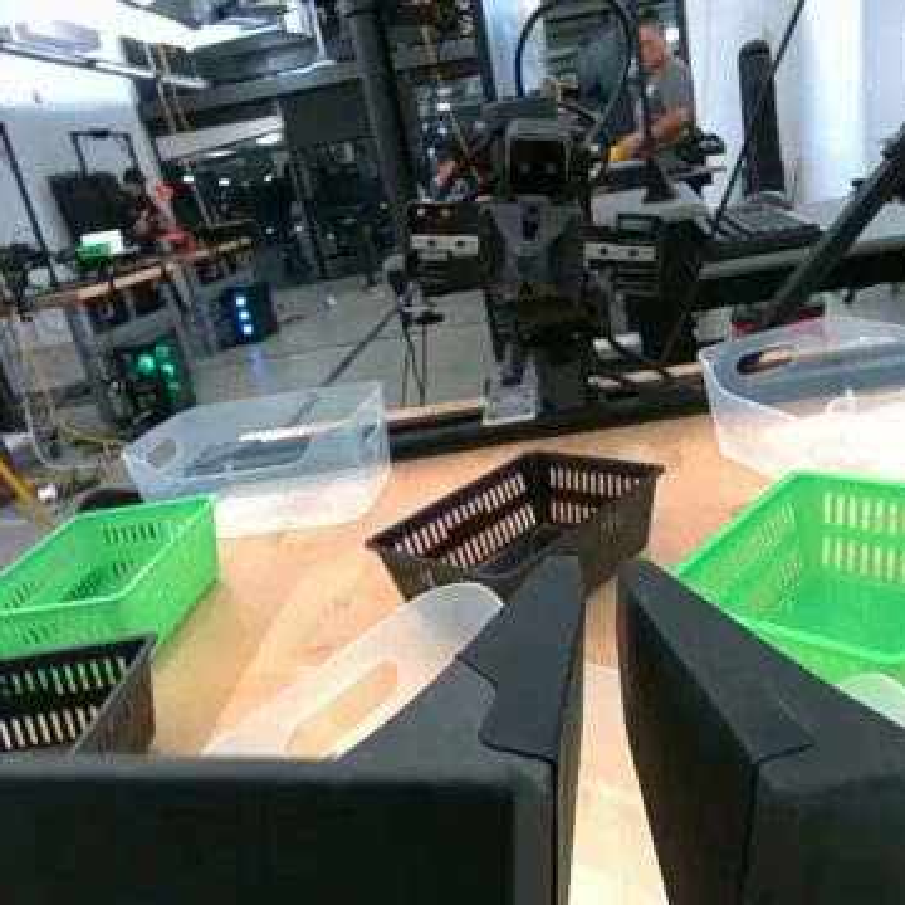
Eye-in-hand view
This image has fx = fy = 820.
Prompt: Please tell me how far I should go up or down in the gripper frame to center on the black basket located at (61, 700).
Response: down 19.6 centimetres

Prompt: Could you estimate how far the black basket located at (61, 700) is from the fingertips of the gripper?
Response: 39.5 centimetres

